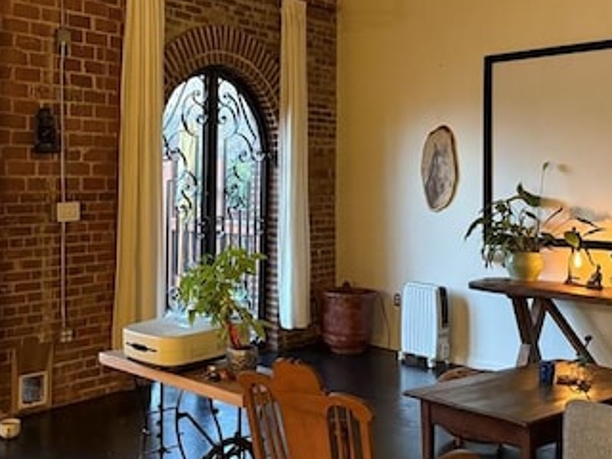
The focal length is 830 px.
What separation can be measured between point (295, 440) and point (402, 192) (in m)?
4.64

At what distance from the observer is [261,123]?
6.81m

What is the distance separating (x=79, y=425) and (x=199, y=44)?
282 centimetres

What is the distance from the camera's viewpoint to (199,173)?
252 inches

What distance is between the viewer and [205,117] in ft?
21.0

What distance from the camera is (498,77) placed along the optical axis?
6.29 meters

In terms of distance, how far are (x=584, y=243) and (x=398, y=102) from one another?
75.5 inches

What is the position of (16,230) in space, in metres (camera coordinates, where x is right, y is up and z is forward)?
(-1.74, -0.01, 4.86)

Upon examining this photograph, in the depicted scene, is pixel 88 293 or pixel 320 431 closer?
pixel 320 431

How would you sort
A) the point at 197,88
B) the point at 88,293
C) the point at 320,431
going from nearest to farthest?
the point at 320,431 → the point at 88,293 → the point at 197,88

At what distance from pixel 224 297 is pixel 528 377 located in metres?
1.96

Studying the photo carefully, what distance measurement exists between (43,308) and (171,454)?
1.34 meters

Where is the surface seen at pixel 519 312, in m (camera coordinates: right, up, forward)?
(1.47, -0.57, 5.93)

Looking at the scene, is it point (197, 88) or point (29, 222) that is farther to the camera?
point (197, 88)

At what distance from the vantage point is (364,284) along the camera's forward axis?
724 centimetres

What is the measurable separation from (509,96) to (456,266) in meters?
1.38

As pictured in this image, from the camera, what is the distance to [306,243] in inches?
269

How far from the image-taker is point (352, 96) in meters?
7.25

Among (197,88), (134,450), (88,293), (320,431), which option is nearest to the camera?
(320,431)

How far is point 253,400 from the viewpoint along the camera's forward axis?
2562 mm

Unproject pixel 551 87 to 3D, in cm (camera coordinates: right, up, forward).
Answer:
(175, 102, 603)

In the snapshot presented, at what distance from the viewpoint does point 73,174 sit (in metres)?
5.16

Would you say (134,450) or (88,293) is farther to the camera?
(88,293)
